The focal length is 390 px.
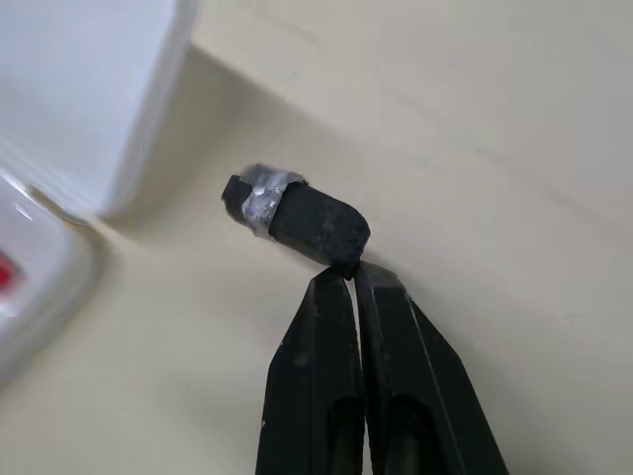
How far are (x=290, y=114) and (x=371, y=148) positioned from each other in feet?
0.12

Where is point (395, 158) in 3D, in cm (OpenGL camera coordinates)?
(3.2, 3.0, -14.9)

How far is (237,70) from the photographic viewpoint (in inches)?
6.47

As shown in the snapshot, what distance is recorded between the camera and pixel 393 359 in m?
0.06

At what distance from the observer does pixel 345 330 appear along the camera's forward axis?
0.07 m

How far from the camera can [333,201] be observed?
0.318ft

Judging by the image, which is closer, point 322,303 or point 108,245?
point 322,303

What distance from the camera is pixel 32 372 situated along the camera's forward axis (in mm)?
129

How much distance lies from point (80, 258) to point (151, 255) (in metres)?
0.03

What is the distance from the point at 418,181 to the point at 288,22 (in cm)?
9.9

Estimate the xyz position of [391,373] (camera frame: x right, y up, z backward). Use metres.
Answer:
(0.013, -0.022, -0.062)

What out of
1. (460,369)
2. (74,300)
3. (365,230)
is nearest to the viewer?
(460,369)

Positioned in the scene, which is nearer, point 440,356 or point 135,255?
point 440,356

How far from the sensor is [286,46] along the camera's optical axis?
0.567 ft

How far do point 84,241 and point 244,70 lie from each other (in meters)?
0.09

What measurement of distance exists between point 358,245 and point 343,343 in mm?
31

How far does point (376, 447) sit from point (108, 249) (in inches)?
4.62

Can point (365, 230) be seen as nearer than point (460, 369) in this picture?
No

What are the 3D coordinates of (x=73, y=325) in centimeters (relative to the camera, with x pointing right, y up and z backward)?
(-8.2, -3.0, -13.3)

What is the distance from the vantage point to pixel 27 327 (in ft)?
0.43

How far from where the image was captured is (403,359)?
0.06 m

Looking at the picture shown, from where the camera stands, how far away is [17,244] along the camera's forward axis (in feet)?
0.45

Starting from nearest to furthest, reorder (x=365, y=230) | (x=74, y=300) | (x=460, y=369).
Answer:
(x=460, y=369) → (x=365, y=230) → (x=74, y=300)
